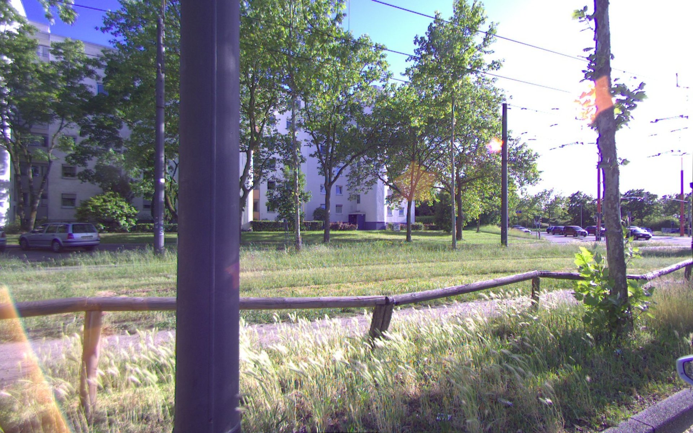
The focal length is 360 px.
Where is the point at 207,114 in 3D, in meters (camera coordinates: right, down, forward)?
(-0.73, -0.52, 1.83)

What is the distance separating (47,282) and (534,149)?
1347 inches

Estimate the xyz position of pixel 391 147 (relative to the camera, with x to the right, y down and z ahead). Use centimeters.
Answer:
(315, -517, 2662)

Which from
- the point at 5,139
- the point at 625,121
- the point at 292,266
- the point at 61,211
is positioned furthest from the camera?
the point at 61,211

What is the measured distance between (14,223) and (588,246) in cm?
3901

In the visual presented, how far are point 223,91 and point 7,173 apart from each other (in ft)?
131

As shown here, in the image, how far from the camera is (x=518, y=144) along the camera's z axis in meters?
32.1

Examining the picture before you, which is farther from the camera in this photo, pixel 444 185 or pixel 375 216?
pixel 375 216

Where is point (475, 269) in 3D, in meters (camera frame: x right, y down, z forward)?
(3.71, 1.41, 10.44)

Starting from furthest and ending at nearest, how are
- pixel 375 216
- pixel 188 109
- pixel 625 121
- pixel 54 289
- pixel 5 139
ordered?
1. pixel 375 216
2. pixel 5 139
3. pixel 54 289
4. pixel 625 121
5. pixel 188 109

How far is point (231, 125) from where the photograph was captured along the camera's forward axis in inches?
77.1

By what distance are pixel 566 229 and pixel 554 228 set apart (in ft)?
30.6

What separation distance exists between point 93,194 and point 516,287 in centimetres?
4108

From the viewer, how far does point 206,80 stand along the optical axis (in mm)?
1843

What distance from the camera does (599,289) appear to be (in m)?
4.36

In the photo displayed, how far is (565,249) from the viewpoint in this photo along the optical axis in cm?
1800

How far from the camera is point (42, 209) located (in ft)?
111

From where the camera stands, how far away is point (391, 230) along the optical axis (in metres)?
44.2

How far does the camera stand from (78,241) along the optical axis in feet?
57.8

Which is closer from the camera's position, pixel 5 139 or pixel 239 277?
pixel 239 277

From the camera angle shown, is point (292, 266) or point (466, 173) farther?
point (466, 173)

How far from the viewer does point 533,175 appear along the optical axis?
3239cm

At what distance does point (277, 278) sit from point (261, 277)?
0.37 metres
